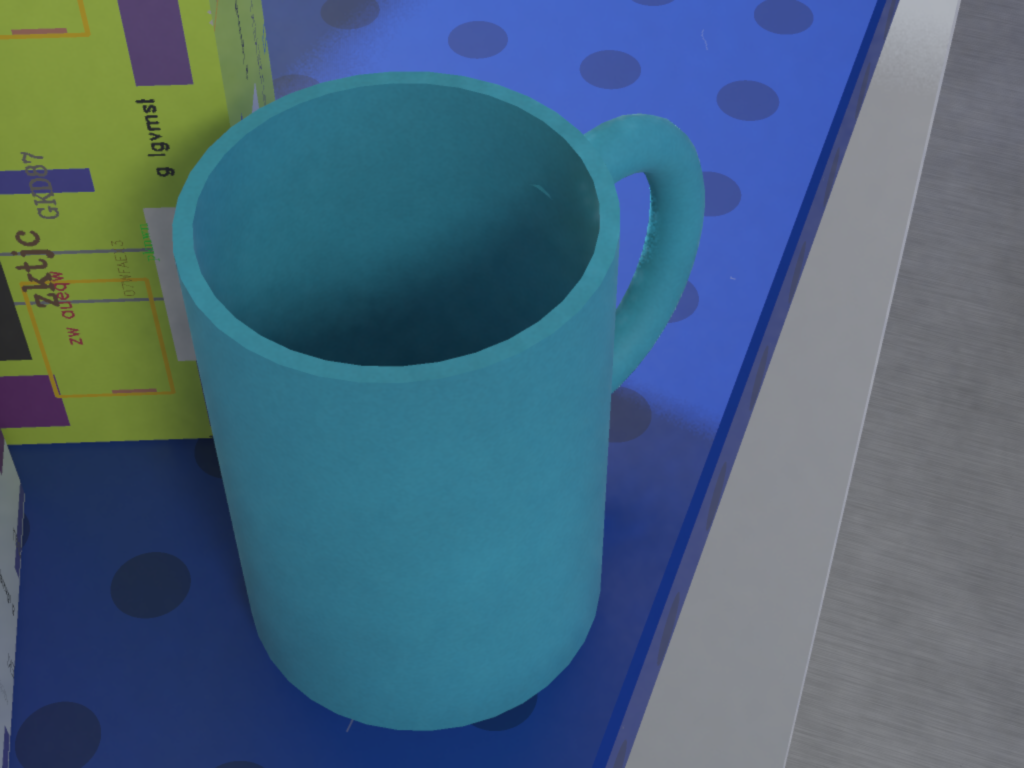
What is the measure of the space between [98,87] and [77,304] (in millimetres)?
52

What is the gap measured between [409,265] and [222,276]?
0.139 feet

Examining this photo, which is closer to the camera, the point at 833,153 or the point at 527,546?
the point at 527,546

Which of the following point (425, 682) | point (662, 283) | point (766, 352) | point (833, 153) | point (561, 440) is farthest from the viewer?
point (833, 153)

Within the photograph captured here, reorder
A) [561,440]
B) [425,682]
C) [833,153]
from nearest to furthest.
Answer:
1. [561,440]
2. [425,682]
3. [833,153]

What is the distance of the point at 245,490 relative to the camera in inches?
10.81

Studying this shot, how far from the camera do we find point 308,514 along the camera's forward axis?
0.27m

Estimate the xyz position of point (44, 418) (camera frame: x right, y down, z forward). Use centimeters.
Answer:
(-9.3, 0.7, 34.5)

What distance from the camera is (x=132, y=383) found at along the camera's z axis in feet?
1.11

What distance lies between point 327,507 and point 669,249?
0.303ft

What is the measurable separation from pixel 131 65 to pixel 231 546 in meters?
0.10

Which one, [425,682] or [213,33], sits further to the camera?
[425,682]

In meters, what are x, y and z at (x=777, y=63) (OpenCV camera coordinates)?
(0.065, -0.079, 0.429)

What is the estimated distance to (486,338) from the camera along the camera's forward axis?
321mm

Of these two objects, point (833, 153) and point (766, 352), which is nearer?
point (766, 352)

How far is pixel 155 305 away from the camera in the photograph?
322mm

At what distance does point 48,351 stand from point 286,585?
0.08m

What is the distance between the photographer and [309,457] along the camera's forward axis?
25.3 centimetres

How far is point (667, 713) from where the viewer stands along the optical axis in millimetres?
1028

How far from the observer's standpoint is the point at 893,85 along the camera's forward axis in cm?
64.4

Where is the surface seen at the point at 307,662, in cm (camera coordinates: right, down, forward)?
(-3.6, 4.8, 30.3)

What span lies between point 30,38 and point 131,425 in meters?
0.10

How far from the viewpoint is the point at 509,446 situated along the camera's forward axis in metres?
0.26
